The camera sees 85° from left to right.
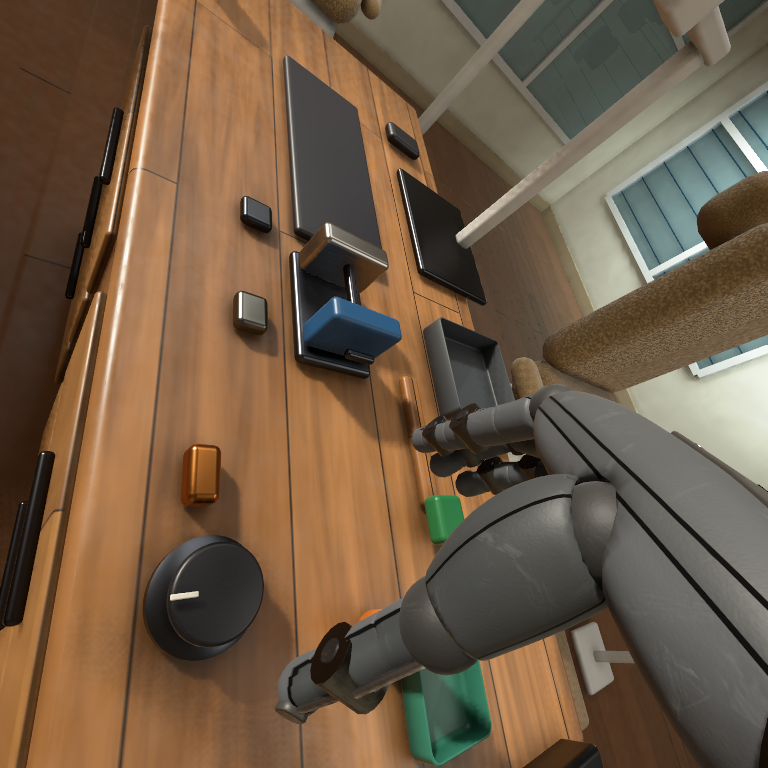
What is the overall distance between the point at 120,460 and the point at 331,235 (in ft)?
1.15

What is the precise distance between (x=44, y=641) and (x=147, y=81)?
0.69 m

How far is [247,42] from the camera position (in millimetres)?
761

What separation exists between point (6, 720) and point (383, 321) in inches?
23.62

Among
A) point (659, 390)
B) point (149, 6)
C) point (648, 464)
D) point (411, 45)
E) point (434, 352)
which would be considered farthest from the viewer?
point (659, 390)

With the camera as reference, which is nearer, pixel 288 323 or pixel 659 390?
pixel 288 323

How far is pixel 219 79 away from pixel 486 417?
781mm

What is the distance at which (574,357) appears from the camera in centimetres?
136.6

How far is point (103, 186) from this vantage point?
3.180 ft

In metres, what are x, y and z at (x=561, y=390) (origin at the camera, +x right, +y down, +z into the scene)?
(0.049, 0.002, 0.115)

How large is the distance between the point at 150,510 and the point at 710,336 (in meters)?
1.58

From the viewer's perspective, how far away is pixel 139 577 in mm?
335

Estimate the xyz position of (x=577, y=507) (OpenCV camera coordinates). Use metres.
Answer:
(0.034, 0.022, 0.073)

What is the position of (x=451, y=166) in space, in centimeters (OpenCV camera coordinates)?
(62.6, -201.8, 387.3)

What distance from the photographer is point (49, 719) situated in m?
0.28

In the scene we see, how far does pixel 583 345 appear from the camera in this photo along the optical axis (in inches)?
52.51

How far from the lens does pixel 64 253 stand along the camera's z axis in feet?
4.17

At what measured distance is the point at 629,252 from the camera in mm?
4530

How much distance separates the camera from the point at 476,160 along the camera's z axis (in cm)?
446.9

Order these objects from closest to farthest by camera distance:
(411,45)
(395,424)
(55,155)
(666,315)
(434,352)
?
(395,424), (434,352), (666,315), (55,155), (411,45)

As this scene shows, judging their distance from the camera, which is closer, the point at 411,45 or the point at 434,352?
the point at 434,352

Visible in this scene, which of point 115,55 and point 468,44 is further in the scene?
point 468,44

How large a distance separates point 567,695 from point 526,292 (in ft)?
11.88
